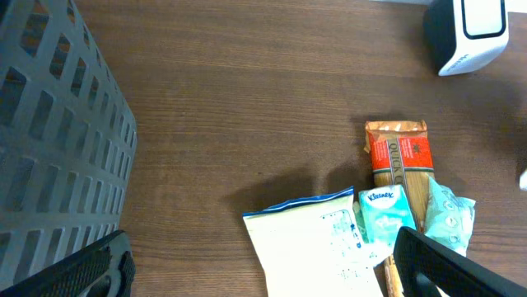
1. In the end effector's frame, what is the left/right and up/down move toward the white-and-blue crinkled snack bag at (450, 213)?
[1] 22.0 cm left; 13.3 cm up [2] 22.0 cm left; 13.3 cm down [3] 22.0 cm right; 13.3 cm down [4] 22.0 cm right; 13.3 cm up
[3]
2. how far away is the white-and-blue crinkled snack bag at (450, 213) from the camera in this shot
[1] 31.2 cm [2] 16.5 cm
[1]
